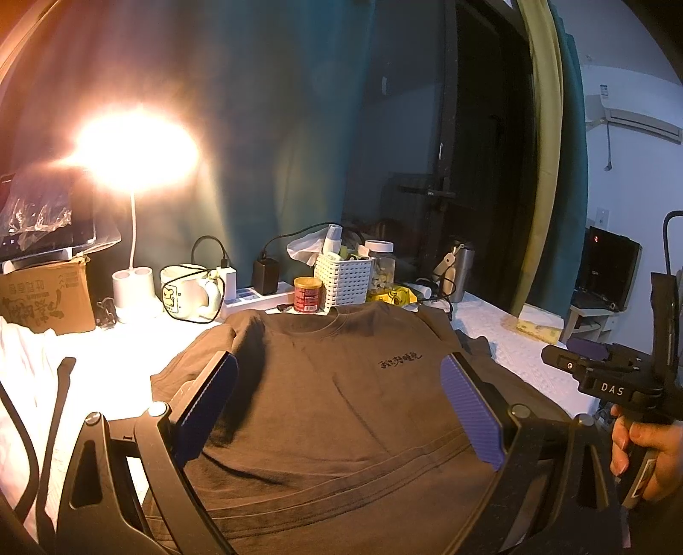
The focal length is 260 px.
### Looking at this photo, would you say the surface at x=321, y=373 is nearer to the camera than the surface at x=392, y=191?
yes

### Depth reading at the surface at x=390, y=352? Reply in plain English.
The surface at x=390, y=352 has a depth from the camera of 414 millimetres.

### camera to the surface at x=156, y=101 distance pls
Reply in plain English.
The surface at x=156, y=101 sits 273 millimetres from the camera.

